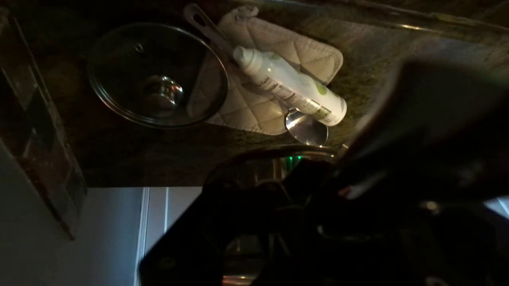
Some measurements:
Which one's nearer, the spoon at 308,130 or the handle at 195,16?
The handle, by the look of it.
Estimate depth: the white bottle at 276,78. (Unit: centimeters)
About 39.5 centimeters.
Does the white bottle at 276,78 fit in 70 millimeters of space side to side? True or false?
true
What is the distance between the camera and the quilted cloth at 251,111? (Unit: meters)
0.486 meters.
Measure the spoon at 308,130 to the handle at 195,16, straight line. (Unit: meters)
Looks like 0.280 meters.
